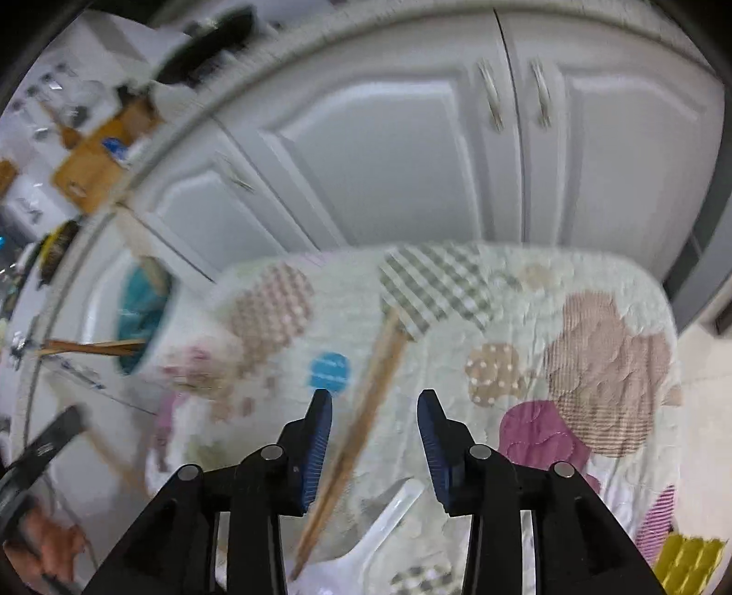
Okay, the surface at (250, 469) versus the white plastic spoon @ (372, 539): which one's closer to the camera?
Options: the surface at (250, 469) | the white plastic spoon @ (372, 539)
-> the surface at (250, 469)
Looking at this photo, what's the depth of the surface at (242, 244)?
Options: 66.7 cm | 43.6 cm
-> 66.7 cm
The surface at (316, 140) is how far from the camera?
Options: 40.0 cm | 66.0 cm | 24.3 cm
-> 40.0 cm
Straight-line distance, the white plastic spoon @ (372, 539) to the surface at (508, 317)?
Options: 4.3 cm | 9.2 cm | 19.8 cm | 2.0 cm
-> 19.8 cm
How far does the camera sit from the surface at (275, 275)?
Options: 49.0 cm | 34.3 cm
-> 34.3 cm
